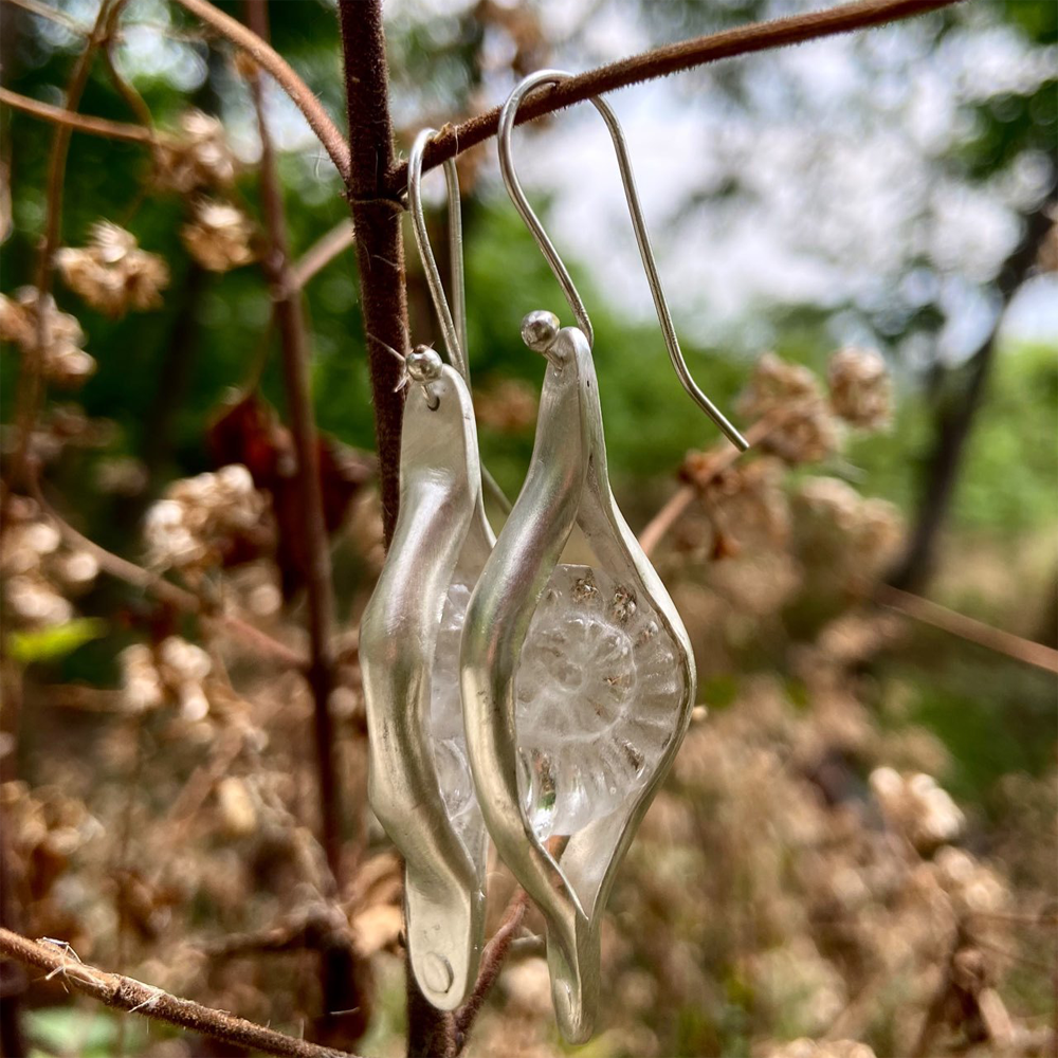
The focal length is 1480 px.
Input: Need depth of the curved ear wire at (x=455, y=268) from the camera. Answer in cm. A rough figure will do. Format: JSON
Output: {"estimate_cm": 10}
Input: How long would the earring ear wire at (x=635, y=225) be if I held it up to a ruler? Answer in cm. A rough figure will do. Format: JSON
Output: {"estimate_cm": 3}
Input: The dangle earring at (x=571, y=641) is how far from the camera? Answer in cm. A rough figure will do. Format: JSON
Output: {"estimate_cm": 9}
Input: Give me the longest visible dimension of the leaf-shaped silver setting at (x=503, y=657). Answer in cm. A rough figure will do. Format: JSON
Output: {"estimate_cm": 4}
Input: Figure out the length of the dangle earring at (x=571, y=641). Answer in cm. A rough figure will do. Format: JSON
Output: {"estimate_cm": 6}
